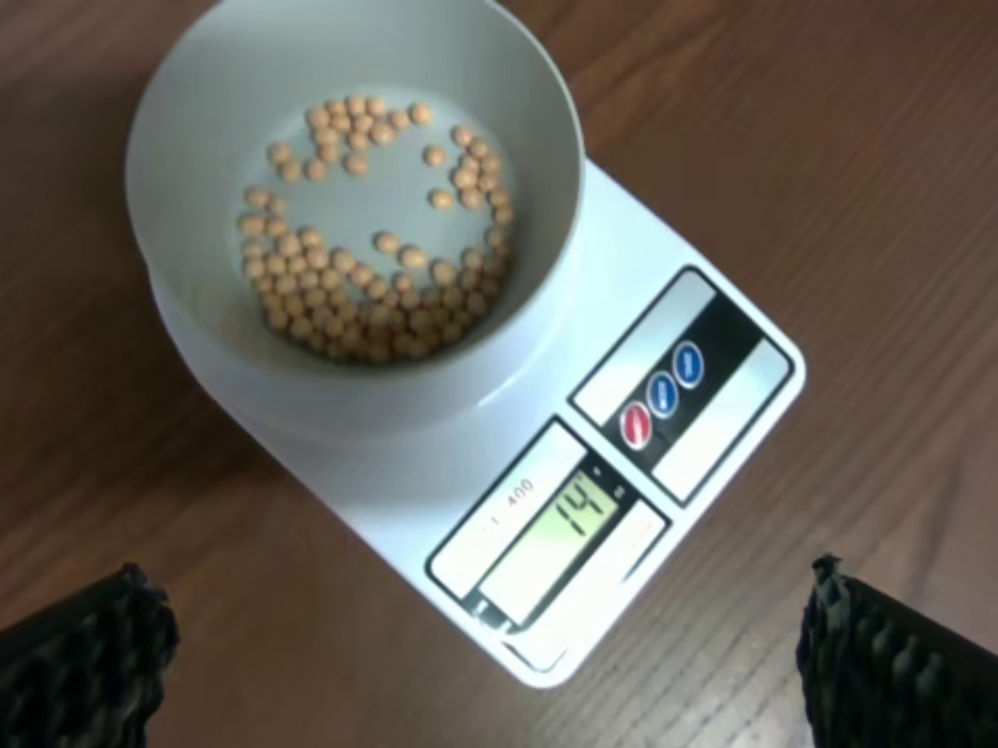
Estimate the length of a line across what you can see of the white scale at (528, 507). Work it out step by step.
True size ≈ 15.0 cm
Opposite edges: (382, 554), (678, 237)
Apparent size = √((678 - 382)² + (554 - 237)²) = 434 px
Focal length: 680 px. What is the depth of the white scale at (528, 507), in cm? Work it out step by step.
Distance = focal length × true size / apparent size = 680 × 15.0 / 434 = 23.5 cm
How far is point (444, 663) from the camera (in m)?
0.235
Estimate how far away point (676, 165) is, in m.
0.272
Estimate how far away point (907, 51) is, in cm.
28.6
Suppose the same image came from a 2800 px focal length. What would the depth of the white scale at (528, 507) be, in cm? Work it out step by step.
Distance = focal length × true size / apparent size = 2800 × 15.0 / 434 = 96.8 cm
